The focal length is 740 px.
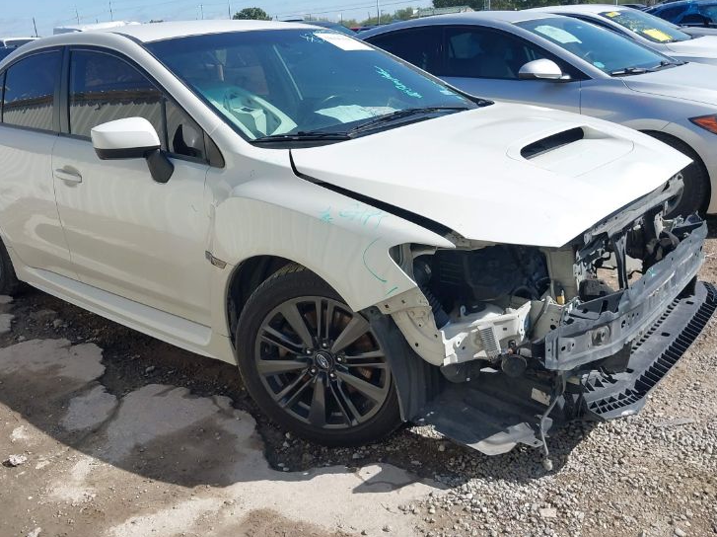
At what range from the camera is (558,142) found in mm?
3458

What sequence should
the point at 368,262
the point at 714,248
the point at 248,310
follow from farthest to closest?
the point at 714,248 > the point at 248,310 > the point at 368,262

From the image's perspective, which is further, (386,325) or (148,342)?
(148,342)

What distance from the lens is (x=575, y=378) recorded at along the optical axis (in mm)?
2798

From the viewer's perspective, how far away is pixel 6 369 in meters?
4.26

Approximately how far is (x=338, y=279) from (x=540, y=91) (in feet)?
13.7

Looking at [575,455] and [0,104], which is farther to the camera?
[0,104]

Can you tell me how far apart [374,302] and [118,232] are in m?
1.64

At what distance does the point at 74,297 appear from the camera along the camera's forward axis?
14.0ft

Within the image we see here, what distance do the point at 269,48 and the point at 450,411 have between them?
7.14 feet

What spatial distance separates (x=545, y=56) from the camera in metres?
6.37

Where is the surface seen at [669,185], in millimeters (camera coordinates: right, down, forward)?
(1486, -399, 3577)

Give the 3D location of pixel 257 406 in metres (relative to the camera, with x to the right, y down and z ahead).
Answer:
(-0.48, 0.66, 3.53)

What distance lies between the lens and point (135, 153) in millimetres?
3323

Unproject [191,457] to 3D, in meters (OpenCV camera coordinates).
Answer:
(-0.74, 0.84, 3.27)

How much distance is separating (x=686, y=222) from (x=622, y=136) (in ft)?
1.71

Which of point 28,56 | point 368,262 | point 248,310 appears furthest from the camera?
point 28,56

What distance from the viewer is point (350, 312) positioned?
2926 mm

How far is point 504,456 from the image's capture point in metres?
3.10

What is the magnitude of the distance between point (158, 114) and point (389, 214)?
1437 mm

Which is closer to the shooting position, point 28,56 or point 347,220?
point 347,220

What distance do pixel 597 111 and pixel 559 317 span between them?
12.4 feet

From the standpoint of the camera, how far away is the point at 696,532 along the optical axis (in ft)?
8.59
